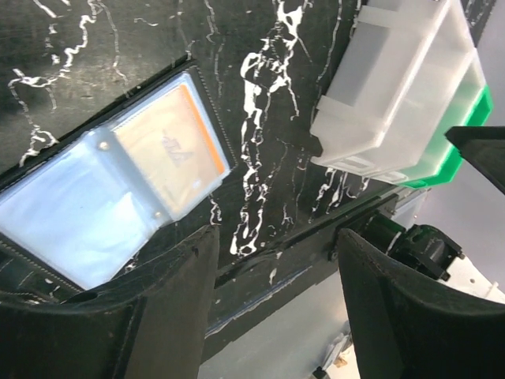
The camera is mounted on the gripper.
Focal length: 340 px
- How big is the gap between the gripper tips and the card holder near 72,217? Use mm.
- around 136 mm
